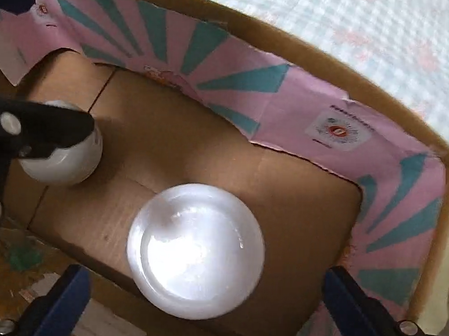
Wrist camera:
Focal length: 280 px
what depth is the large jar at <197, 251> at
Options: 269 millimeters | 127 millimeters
127 millimeters
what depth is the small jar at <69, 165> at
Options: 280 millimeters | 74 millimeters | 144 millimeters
144 millimeters
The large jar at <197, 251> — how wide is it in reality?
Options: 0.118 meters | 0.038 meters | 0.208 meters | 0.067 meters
0.067 meters
